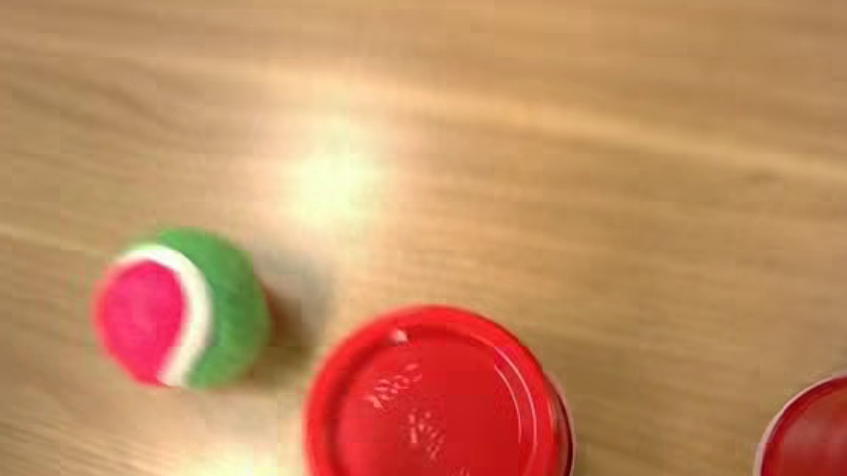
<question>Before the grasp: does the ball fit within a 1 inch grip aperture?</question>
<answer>nope</answer>
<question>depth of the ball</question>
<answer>8.4 inches</answer>
